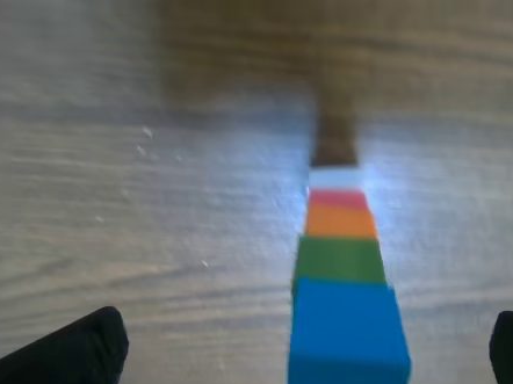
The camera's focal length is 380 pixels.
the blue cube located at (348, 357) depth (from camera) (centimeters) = 8.7
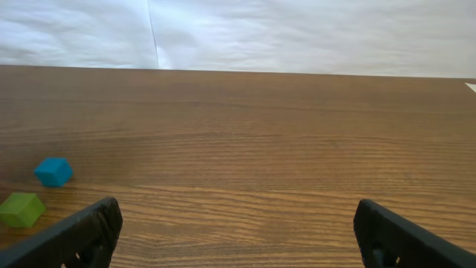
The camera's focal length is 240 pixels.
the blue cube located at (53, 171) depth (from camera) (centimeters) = 30.2
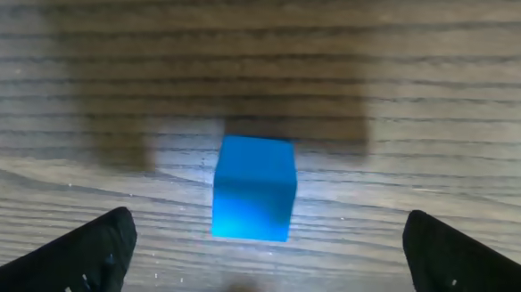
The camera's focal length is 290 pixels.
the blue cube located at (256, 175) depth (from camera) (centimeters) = 9.2
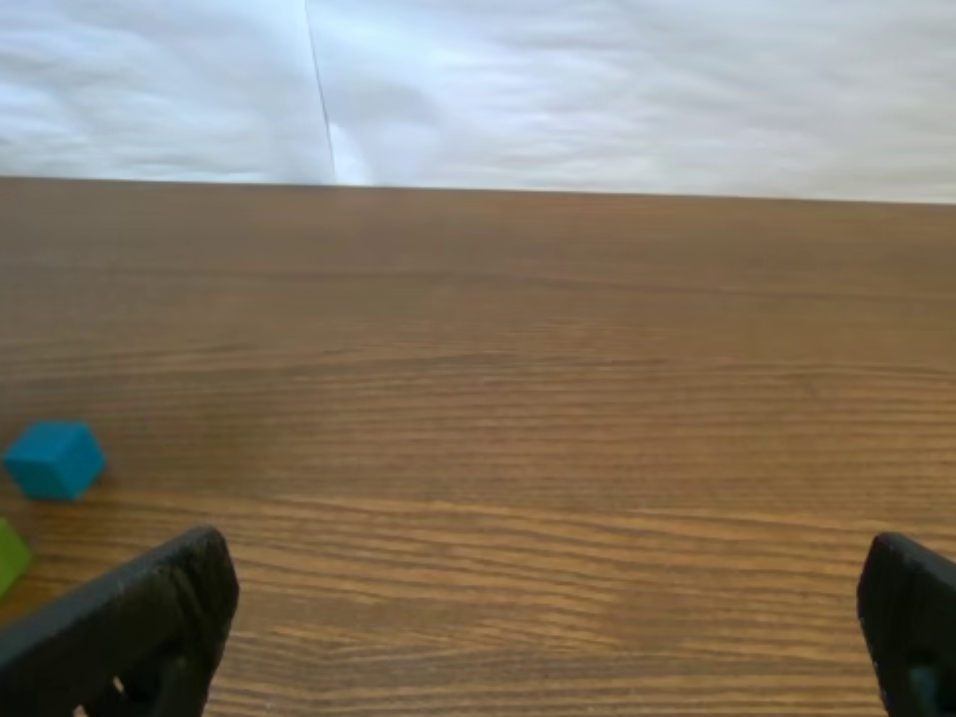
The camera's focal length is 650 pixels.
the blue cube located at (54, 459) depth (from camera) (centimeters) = 30.2
